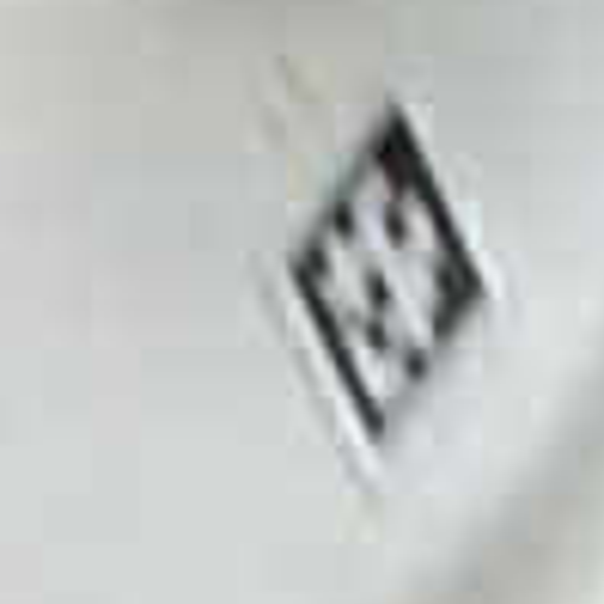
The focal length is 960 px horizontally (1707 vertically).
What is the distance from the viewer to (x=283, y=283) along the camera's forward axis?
5.41 inches

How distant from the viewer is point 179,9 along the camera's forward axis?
132mm

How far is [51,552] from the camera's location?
143mm

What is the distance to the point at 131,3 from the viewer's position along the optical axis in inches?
5.21

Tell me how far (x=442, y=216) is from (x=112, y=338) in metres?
0.05

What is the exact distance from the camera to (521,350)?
0.455 feet

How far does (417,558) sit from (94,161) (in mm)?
57

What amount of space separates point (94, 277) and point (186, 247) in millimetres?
14

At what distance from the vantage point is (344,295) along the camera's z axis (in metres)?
0.14

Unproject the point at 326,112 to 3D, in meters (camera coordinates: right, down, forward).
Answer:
(0.003, -0.014, 0.134)

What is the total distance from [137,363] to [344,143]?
35 mm

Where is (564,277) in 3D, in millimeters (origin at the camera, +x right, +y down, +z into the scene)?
(36, -2, 137)

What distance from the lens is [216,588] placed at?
0.471 feet

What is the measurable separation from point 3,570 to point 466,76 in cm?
7.9

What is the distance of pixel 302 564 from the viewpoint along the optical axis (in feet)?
0.47

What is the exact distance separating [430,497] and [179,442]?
3.7cm

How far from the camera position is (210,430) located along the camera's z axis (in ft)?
0.46

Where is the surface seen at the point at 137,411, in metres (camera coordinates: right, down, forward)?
(-0.024, 0.009, 0.140)
